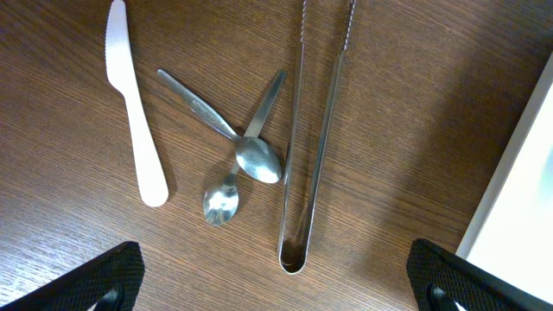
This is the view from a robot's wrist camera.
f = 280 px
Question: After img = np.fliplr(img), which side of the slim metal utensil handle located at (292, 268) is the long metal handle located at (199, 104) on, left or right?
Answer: right

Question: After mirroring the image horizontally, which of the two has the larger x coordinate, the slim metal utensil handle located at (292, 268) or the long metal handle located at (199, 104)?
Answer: the long metal handle

